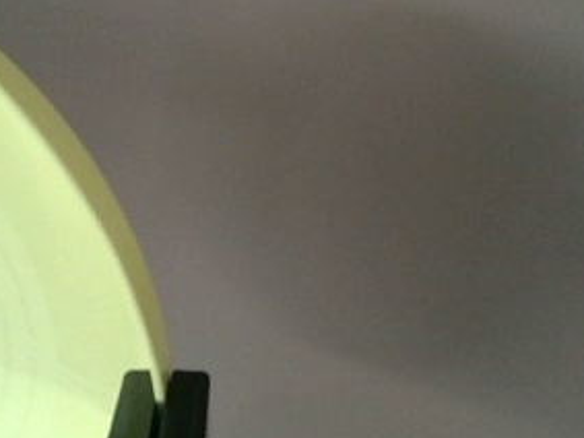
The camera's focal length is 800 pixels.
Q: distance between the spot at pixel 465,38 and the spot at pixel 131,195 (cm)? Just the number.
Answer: 21.5
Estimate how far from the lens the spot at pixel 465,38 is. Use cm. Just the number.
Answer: 37.1
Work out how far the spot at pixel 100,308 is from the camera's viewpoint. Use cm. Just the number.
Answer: 16.2
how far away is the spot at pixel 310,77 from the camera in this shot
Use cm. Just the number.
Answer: 40.2
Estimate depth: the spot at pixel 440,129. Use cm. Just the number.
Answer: 39.5
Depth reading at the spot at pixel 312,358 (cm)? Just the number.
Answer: 48.5
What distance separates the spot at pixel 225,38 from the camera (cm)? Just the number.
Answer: 40.7
